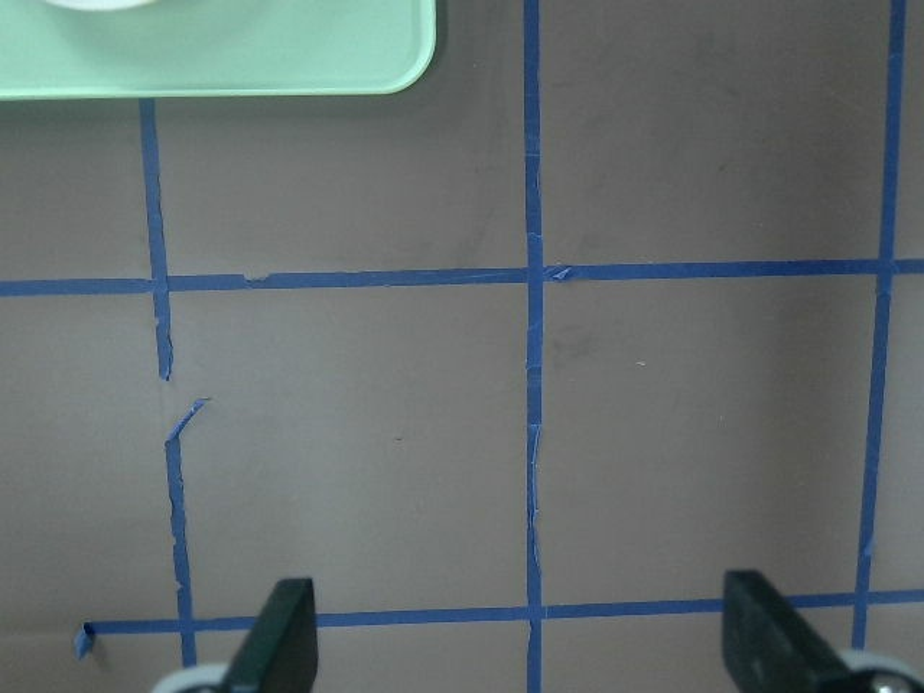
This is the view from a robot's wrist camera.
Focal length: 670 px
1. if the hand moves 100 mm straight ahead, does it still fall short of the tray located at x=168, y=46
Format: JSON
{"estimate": true}
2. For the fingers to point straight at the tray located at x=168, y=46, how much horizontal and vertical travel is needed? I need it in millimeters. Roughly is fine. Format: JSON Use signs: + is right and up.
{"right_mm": -196, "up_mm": 215}
